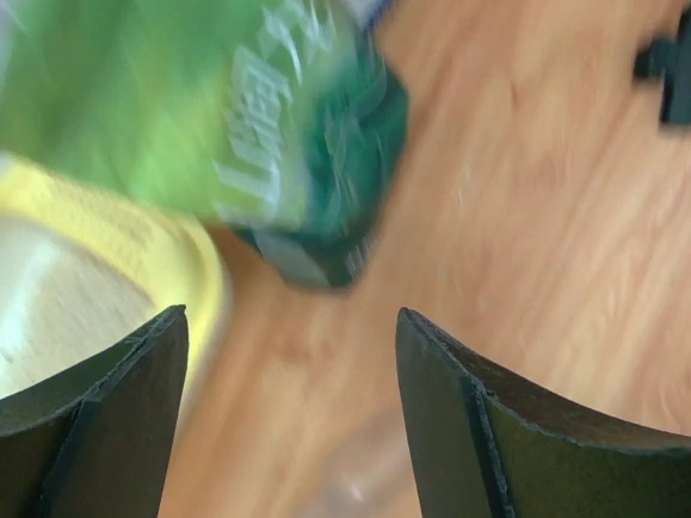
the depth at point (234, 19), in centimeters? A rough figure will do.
25 cm
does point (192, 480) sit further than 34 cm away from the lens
yes
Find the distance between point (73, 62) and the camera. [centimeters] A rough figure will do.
20 cm
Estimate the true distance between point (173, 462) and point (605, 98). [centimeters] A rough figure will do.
47 cm
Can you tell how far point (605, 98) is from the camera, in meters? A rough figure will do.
0.41 m
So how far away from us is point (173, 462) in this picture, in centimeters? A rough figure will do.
45 cm
